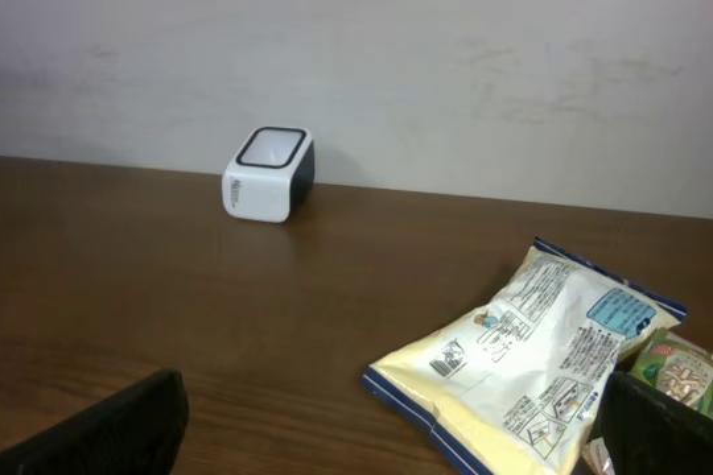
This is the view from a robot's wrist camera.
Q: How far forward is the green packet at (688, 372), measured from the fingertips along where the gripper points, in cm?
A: 12.6cm.
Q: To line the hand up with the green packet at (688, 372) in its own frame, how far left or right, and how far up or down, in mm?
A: 176mm right, then 108mm down.
